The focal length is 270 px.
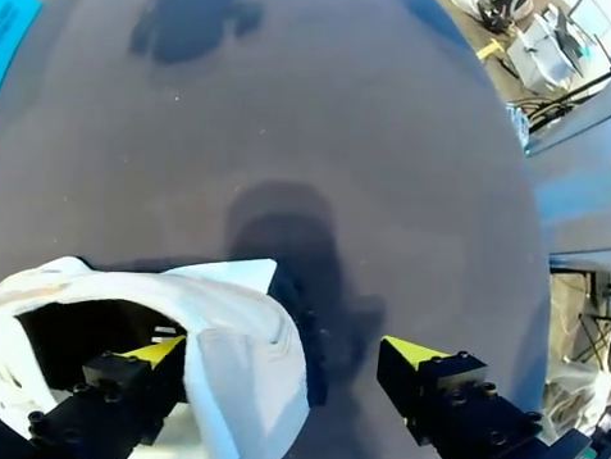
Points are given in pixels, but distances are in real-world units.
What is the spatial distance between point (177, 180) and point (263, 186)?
6.0 cm

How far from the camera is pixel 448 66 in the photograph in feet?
0.673

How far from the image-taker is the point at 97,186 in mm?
160

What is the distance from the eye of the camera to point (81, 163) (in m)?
0.160

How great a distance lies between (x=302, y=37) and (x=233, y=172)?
13.8 centimetres

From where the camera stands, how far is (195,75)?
17.8 centimetres

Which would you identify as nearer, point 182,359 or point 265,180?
point 182,359

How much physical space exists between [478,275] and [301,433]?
178 mm

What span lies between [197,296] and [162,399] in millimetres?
38

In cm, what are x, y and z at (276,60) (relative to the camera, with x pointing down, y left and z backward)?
(-13.5, 2.1, -18.6)

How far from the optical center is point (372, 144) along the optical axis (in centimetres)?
18.3

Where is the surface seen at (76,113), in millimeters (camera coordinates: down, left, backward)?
(-110, 207, -164)

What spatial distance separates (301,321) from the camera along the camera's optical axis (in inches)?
6.40

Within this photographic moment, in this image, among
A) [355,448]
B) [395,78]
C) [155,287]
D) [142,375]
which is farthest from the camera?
[395,78]

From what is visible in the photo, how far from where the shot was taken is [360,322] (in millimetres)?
167

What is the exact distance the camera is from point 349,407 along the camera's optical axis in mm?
158
